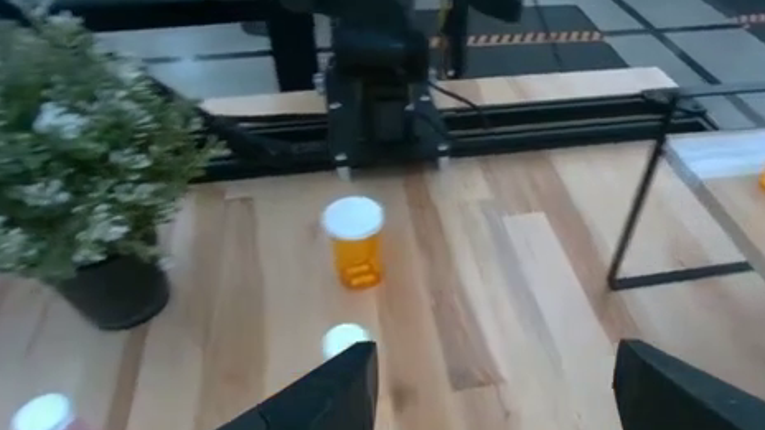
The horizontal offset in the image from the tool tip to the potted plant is 23.0 cm left.
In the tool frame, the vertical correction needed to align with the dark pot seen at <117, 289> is 8.9 cm down.
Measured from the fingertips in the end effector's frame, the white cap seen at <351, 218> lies 8.9 cm left, 5.1 cm down and 31.1 cm forward.
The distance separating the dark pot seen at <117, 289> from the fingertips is 37.1 cm.
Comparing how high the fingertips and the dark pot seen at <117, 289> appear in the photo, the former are lower.
